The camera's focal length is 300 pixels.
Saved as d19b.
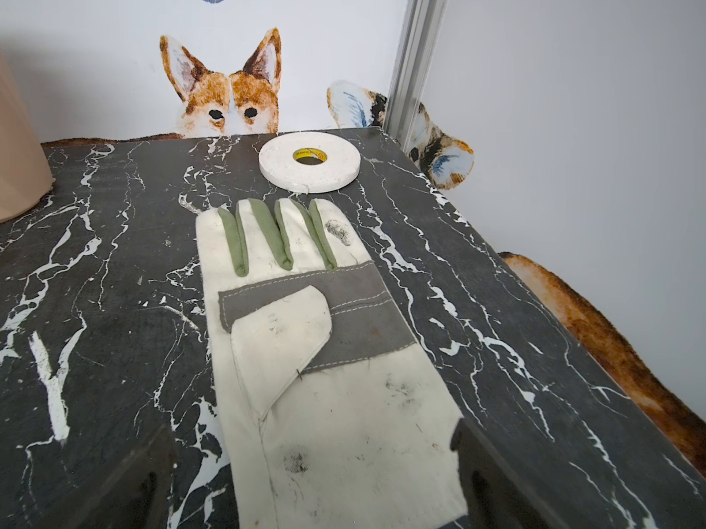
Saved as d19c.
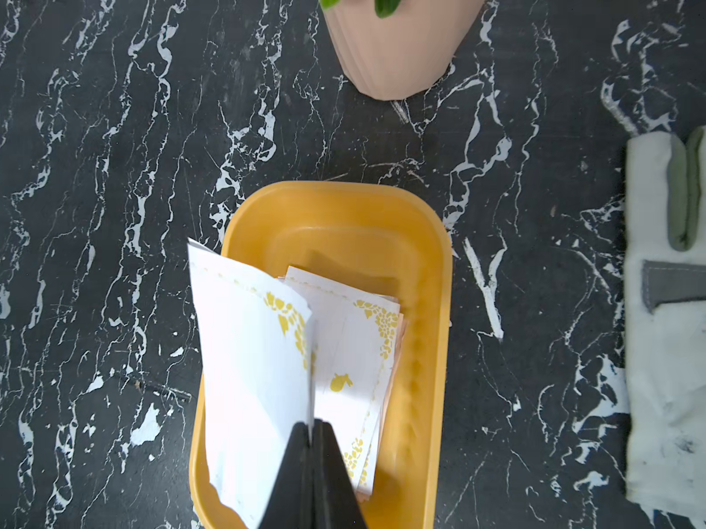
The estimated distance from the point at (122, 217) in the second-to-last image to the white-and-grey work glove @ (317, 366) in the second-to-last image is 23.0 cm.
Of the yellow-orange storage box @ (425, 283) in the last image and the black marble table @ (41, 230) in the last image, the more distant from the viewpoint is the black marble table.
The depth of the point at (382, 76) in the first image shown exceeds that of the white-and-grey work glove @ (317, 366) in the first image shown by 26.5 cm.
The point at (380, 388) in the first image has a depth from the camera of 18.3 cm.
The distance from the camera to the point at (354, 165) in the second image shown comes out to 28.2 cm.
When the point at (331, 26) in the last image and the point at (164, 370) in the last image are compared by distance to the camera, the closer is the point at (331, 26) in the last image.
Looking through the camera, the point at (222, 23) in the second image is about 31.5 cm away.
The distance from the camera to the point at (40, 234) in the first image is 22.4 cm.
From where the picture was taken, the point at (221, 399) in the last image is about 14.1 cm away.
